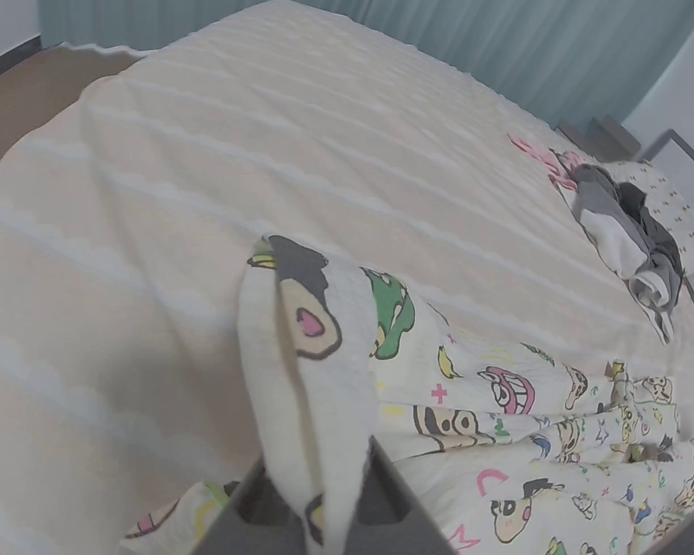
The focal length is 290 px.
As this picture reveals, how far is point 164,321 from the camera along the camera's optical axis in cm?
14.5

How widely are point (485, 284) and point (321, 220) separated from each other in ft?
0.551

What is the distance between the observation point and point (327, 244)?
0.732ft

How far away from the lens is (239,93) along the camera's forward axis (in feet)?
0.993

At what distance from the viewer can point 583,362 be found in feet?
0.908

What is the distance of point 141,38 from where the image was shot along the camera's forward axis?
979 mm

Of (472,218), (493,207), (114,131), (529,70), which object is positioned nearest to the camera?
(114,131)

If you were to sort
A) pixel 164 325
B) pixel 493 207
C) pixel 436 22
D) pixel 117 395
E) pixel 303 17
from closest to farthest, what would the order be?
pixel 117 395, pixel 164 325, pixel 493 207, pixel 303 17, pixel 436 22

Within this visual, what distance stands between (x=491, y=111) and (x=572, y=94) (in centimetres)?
117.3

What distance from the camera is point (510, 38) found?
1033 millimetres

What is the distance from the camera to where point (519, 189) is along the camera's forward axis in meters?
0.447

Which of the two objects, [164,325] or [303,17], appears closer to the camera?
[164,325]

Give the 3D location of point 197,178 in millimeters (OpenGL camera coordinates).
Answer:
(-119, 79, -208)

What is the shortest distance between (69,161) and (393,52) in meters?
0.876

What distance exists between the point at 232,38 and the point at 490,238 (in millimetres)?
544

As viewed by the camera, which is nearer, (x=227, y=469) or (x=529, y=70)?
(x=227, y=469)

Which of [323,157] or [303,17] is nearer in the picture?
[323,157]

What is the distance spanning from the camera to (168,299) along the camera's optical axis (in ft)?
0.500

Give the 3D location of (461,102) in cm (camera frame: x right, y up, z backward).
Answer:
(29.2, 43.0, -63.9)

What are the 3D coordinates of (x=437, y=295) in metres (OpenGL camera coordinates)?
(0.075, -0.015, -0.240)

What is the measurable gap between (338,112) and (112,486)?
16.68 inches

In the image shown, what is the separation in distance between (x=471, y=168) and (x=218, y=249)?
0.385 m

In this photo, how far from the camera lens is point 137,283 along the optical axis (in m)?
0.148
